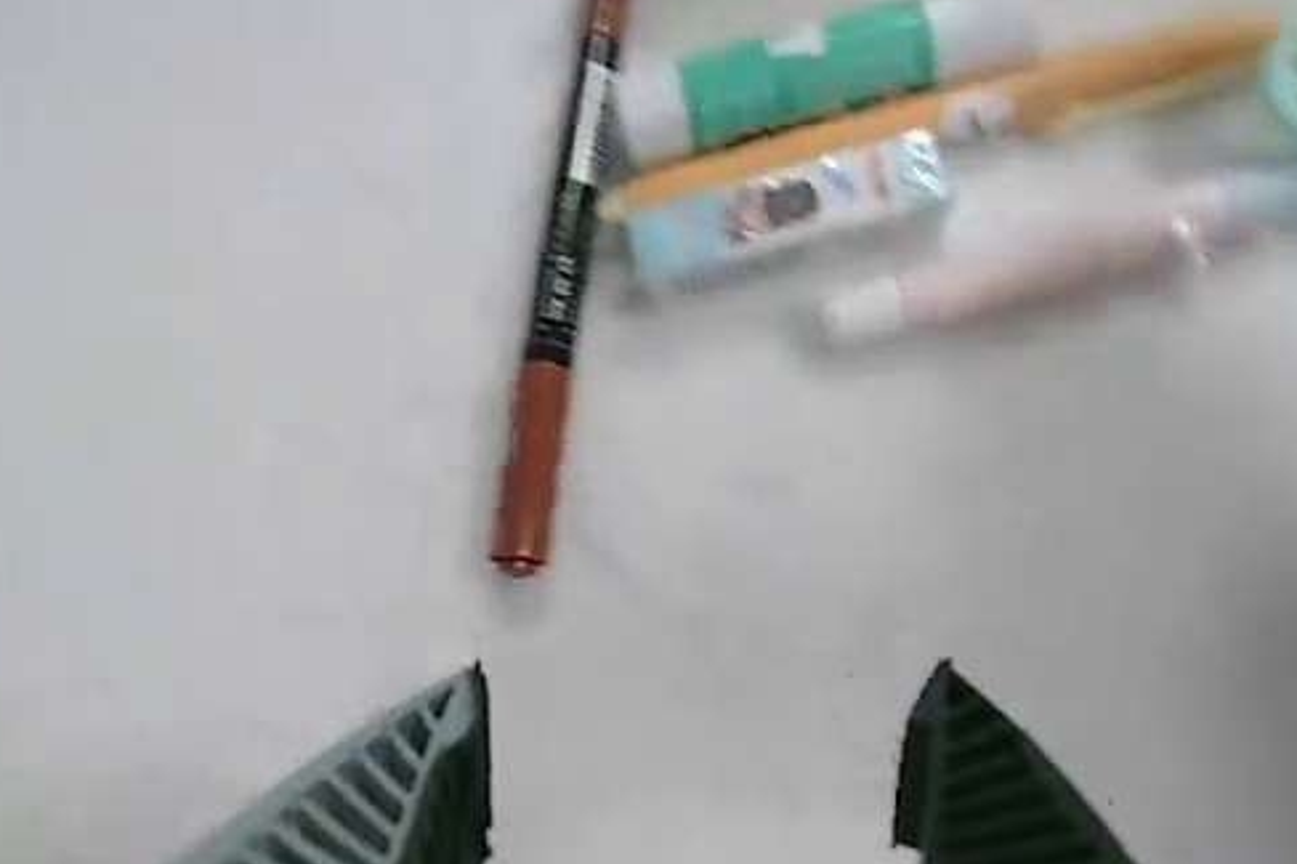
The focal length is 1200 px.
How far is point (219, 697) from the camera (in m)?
0.251
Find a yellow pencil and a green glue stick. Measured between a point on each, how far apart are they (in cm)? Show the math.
Yellow pencil: at (1067, 91), depth: about 24.3 cm
Green glue stick: at (835, 65), depth: about 24.6 cm
Offset in the image plane: about 4.6 cm
Depth offset = 24.6 - 24.3 = 0.3 cm
Straight-line distance = sqrt(offset in the image plane^2 + depth offset^2) = sqrt(4.6^2 + 0.3^2) = 4.6 cm
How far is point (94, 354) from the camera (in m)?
0.286
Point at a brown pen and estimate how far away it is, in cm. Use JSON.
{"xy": [564, 264], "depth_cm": 25.8}
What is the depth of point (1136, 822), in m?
0.207
